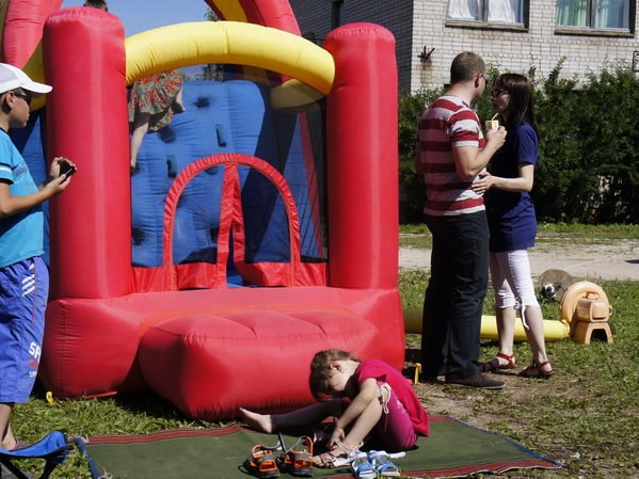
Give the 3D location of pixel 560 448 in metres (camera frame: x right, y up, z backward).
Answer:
(1.14, -0.99, -4.25)

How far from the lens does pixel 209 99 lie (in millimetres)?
5821

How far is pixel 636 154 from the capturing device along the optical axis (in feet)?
62.9

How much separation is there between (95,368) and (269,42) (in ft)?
7.04

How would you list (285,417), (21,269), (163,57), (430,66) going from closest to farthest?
(21,269), (285,417), (163,57), (430,66)

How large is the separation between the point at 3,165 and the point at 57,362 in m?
1.59

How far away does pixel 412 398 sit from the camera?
422 cm

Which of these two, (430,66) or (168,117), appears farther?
(430,66)

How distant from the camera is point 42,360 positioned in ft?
16.3

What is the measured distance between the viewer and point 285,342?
4.57 m

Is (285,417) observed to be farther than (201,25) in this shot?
No

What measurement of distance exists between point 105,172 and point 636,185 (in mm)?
16739

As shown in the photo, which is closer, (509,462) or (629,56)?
(509,462)

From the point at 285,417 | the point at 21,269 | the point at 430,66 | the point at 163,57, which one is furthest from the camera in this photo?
the point at 430,66

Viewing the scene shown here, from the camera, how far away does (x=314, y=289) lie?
18.0ft

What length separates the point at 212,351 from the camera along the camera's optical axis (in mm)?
4392

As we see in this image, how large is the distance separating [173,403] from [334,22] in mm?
19585

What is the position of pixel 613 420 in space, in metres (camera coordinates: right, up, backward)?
(1.54, -0.95, -4.70)

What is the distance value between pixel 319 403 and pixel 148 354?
100 centimetres

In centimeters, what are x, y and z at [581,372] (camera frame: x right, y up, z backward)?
(168, -85, -577)

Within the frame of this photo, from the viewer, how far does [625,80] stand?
760 inches

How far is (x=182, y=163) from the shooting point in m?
5.66

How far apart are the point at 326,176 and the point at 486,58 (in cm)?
1518
